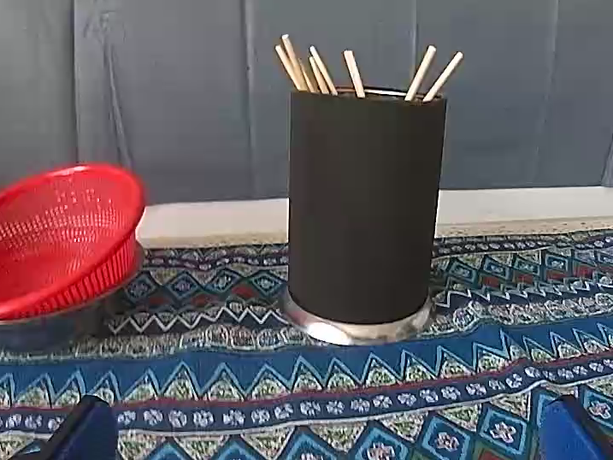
distance from the black cylindrical holder at [362, 160] to the red perforated plastic colander at [54, 241] in inches? Reply in plain English.
Answer:
Straight line: 10.8 inches.
Estimate the camera's range to the black cylindrical holder. In inches, please. Reply in plain English.
Answer:
About 12.6 inches.
Is the black cylindrical holder small enough across to fit a 2 inches opening? Return a boolean.
Answer:
False
